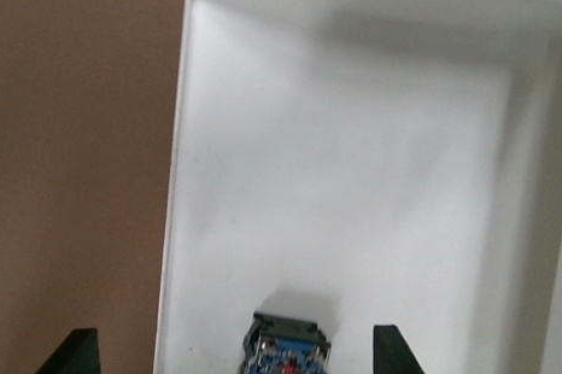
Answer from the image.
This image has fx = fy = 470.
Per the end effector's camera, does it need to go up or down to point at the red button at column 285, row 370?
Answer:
Down
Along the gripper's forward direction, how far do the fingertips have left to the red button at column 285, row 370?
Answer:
Approximately 5.2 centimeters
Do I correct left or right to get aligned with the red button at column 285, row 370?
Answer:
Right
